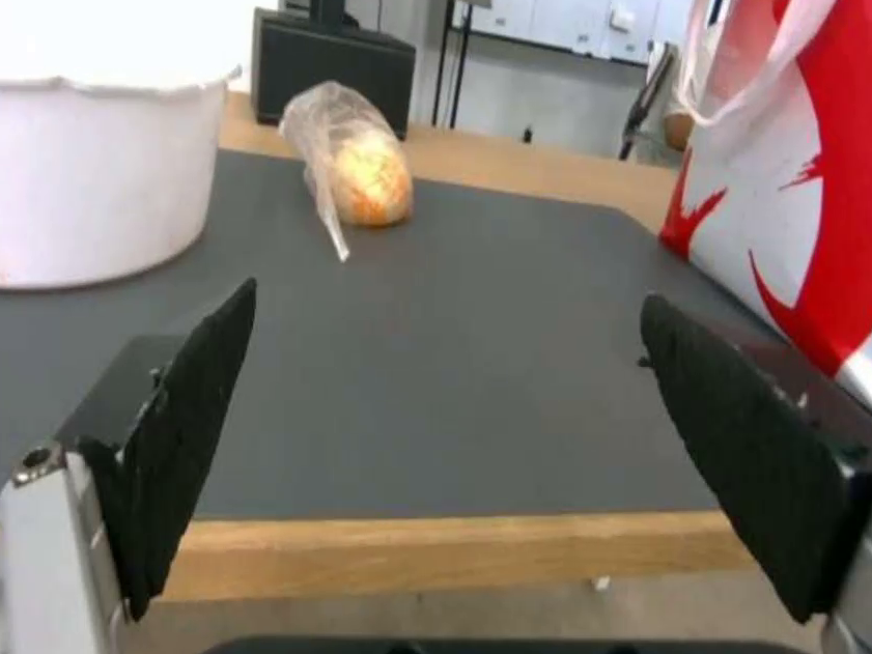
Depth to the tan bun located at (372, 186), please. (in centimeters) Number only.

40

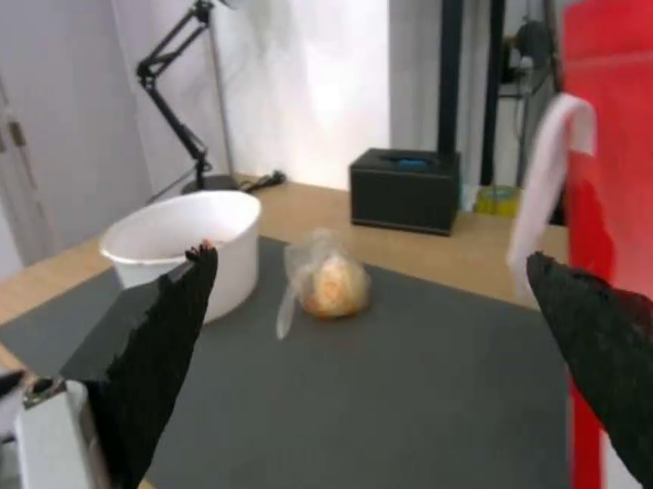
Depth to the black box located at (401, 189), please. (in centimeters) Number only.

70

